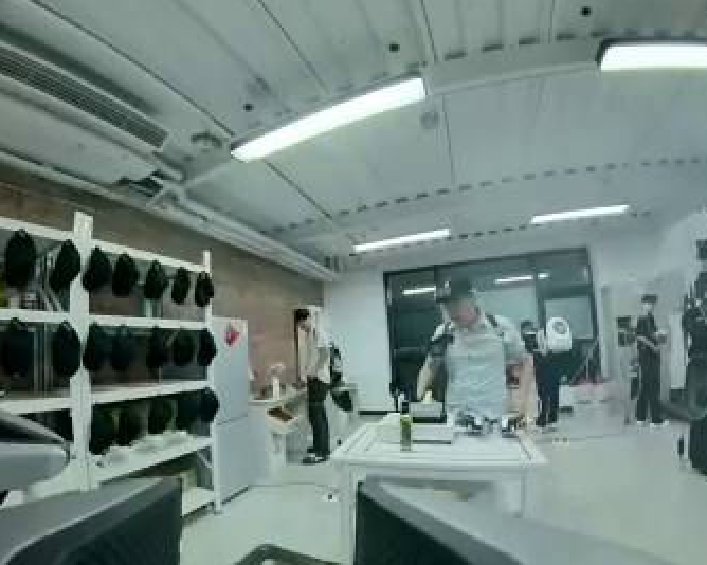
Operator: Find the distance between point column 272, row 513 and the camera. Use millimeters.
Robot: ~1888 mm
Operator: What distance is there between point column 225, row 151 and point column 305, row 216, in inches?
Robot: ~70.4 in
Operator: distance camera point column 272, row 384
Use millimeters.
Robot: ~3102 mm
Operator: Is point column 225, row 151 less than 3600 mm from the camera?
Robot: Yes
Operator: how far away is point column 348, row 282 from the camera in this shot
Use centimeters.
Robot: ~546.1 cm
